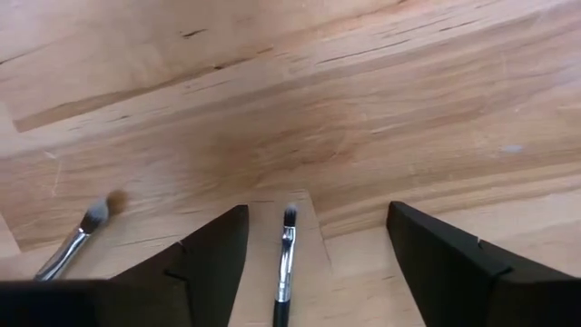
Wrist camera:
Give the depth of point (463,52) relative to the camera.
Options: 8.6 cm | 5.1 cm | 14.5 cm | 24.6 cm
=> 8.6 cm
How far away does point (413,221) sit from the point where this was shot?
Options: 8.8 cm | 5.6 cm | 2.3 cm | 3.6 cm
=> 8.8 cm
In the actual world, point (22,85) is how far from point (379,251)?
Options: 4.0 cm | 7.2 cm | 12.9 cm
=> 12.9 cm
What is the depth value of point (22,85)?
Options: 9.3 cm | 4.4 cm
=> 9.3 cm
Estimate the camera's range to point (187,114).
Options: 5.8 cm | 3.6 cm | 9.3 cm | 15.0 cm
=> 9.3 cm
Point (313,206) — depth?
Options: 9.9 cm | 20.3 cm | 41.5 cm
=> 9.9 cm
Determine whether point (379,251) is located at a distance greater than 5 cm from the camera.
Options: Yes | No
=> Yes
